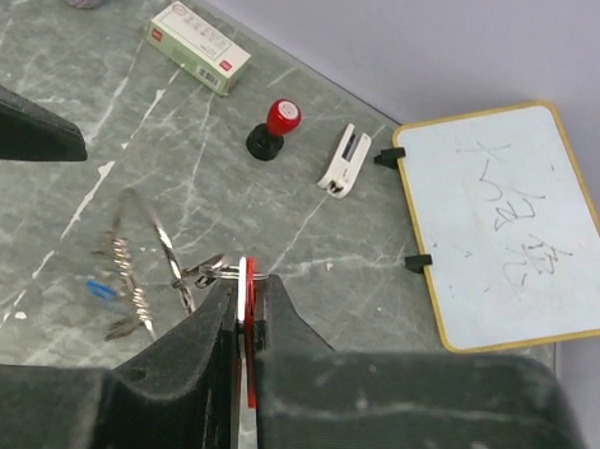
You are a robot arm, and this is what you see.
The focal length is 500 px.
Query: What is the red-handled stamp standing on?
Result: A gray marbled surface
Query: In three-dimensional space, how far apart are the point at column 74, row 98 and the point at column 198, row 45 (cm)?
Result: 15.2 centimetres
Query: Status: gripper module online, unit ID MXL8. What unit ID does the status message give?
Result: The unit ID is MXL8.
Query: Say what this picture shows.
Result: A dark gripper reaches over a gray marbled surface that holds a small box, a red-topped stamp, a stapler-like item and a whiteboard with writing.
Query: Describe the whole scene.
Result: Dark gripper parts are in the foreground, with a thin red and white object and some metal pieces near the middle. Beyond them, a small box, a red and black stamp and a white stapler-like item rest on a gray marbled surface. A yellow-edged whiteboard with dark handwriting is on the right, near a pale plain wall.
